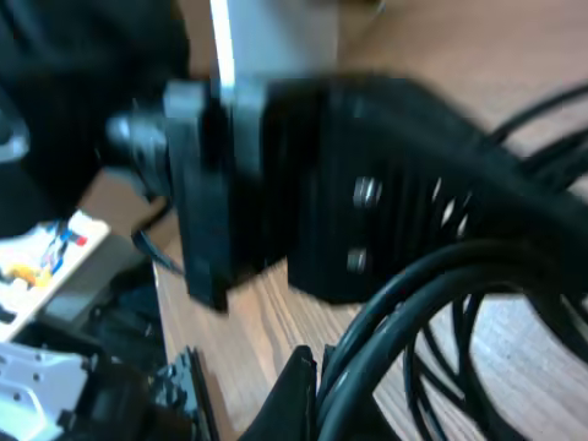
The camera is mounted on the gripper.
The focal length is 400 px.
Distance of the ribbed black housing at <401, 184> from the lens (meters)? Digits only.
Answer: 0.100
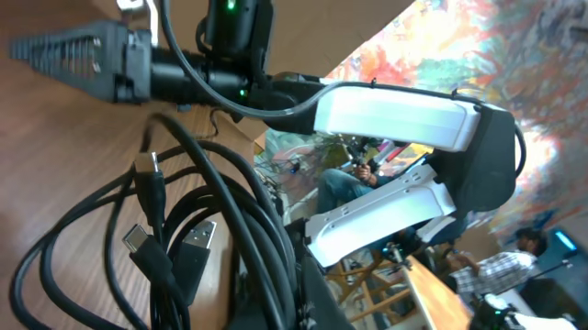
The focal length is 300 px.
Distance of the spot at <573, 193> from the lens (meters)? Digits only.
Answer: 3.310
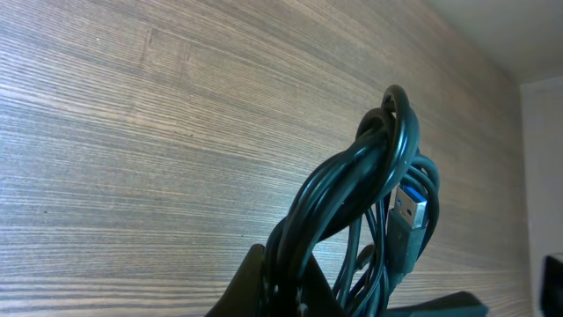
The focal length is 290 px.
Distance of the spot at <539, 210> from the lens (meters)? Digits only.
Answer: 0.731
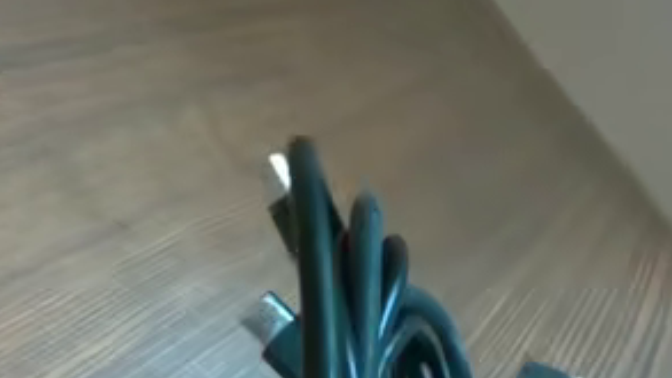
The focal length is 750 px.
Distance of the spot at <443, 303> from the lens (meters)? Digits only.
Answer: 0.480
